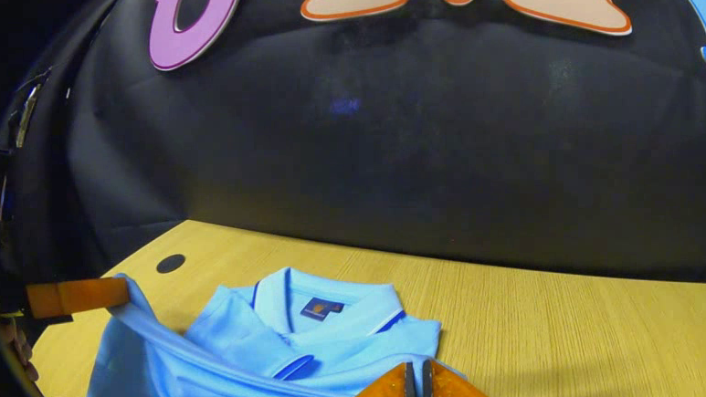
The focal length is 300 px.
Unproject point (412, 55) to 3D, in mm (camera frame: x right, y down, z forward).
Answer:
(50, -168, 261)

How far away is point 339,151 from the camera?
330mm

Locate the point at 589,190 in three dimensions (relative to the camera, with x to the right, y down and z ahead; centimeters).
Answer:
(24.7, -2.0, 23.7)

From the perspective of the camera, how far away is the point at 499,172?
273mm

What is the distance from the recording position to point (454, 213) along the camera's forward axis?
309 millimetres

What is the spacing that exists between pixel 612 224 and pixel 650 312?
0.422 ft

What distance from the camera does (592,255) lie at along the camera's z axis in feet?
0.845

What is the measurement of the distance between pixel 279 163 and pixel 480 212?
25.2 cm

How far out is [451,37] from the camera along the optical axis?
24.1cm

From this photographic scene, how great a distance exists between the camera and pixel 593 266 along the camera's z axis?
262 mm

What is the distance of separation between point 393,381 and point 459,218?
241mm

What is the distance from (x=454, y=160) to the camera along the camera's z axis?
0.287 metres

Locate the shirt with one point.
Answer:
[236,376]

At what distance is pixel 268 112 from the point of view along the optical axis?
1.118ft

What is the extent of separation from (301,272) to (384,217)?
125 mm

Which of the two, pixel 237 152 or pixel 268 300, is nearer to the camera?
pixel 268 300

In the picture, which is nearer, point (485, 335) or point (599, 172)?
point (485, 335)

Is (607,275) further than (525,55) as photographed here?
Yes
